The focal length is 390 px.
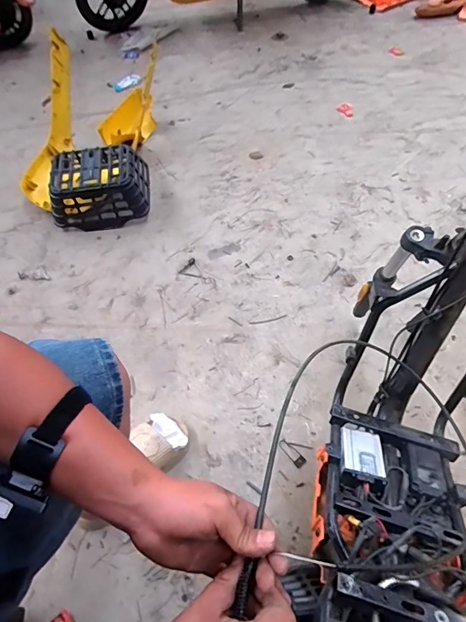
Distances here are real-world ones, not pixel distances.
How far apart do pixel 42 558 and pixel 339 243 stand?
1.08 m

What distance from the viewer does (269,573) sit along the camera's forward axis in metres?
0.31

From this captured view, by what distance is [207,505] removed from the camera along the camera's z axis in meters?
0.33

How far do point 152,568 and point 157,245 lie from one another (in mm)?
861

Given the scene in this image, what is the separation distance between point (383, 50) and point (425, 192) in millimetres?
1063

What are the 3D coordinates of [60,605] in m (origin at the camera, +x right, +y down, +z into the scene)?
(-0.320, 0.547, 0.700)

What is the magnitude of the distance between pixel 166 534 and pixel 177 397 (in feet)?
2.01

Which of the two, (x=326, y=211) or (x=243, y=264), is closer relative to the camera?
(x=243, y=264)

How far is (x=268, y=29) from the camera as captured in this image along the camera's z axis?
2160 millimetres

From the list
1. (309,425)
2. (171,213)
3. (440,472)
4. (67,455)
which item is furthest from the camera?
(171,213)

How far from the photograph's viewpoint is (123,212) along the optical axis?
1.24 metres

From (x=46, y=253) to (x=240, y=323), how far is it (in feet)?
2.07

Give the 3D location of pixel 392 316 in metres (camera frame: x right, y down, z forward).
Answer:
(0.429, 0.015, 1.048)

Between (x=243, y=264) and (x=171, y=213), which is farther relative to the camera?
(x=171, y=213)

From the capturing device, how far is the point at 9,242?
47.36 inches

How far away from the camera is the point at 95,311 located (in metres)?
1.07

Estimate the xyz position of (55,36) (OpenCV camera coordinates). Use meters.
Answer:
(-0.576, -0.889, 1.283)

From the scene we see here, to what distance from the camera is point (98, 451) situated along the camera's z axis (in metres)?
0.34

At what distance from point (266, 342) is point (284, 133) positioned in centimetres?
97.9

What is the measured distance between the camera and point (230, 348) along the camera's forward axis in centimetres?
101.5

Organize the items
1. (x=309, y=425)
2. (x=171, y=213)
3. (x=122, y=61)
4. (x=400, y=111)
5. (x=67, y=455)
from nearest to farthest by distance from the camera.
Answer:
1. (x=67, y=455)
2. (x=309, y=425)
3. (x=171, y=213)
4. (x=400, y=111)
5. (x=122, y=61)

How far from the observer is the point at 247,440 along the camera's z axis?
0.89m

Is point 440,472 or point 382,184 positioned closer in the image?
point 440,472
